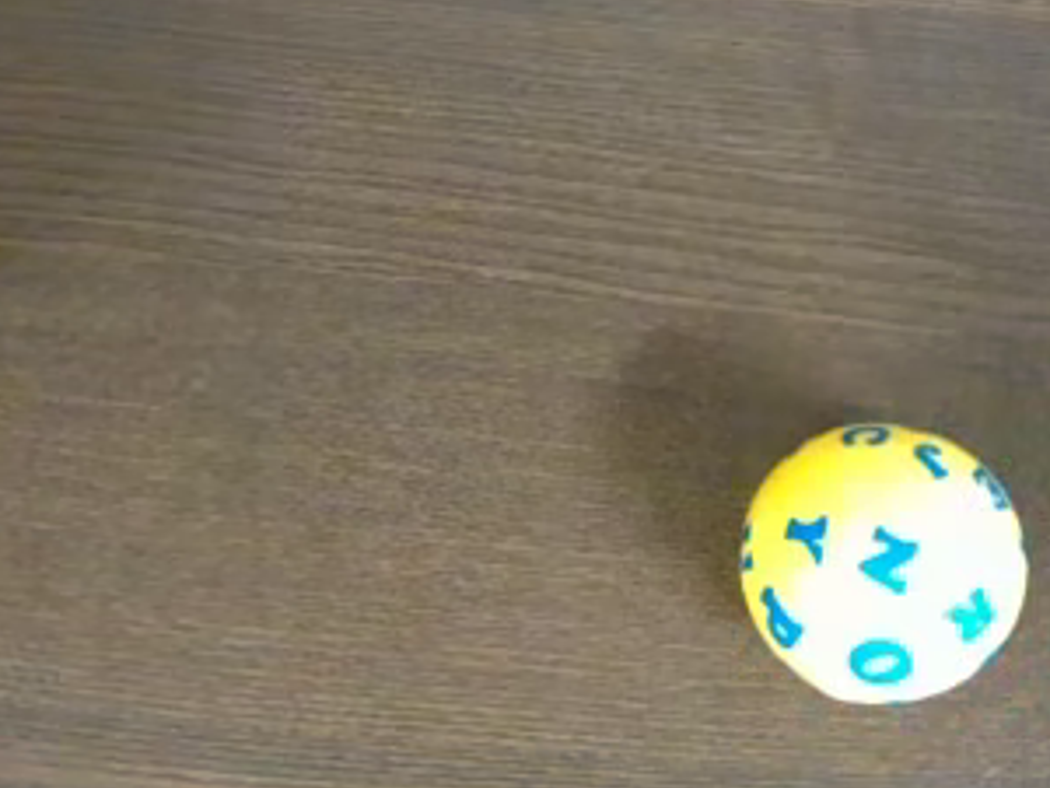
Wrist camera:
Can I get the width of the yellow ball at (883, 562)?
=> Best guess: 61 millimetres.
